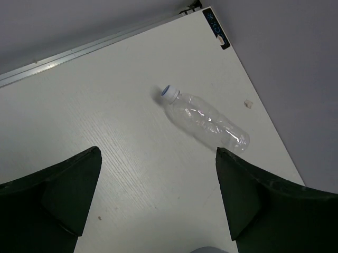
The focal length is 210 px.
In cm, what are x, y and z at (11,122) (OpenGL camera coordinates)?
(-22.5, 1.0, -30.1)

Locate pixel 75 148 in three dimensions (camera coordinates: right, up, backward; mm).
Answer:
(-145, -32, -336)

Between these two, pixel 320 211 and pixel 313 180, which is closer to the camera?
pixel 320 211

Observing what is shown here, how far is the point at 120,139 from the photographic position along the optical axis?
373 mm

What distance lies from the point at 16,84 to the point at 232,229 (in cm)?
35.1

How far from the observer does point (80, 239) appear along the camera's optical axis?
1.049 ft

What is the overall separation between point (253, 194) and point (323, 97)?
0.49 m

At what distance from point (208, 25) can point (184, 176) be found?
0.37 metres

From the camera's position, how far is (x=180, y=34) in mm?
470

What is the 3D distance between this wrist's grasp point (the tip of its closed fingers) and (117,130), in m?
0.24

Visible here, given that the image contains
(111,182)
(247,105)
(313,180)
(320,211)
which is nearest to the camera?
(320,211)

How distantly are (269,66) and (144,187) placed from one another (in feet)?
1.34

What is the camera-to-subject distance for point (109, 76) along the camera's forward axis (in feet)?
1.24

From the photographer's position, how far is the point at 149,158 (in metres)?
0.39

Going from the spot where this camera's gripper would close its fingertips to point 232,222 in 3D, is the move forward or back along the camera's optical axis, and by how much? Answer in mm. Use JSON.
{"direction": "back", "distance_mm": 39}

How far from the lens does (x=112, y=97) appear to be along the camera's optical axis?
14.82 inches

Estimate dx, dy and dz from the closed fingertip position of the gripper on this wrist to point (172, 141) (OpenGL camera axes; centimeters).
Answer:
(2.1, -1.0, -27.2)

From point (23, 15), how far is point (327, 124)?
609 millimetres

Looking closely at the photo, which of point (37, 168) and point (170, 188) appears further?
point (170, 188)

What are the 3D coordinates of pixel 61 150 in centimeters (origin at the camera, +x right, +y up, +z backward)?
(-16.4, -3.5, -32.6)

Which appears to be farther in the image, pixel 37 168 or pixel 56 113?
pixel 56 113

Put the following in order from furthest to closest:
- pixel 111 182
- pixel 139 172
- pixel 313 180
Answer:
1. pixel 313 180
2. pixel 139 172
3. pixel 111 182

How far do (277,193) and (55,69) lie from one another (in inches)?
14.46

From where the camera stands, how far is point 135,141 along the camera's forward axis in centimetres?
38.5

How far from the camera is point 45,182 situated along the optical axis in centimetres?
8.4

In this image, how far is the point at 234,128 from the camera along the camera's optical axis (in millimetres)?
496

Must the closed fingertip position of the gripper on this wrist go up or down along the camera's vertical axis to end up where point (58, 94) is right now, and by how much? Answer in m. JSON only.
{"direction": "up", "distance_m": 0.073}
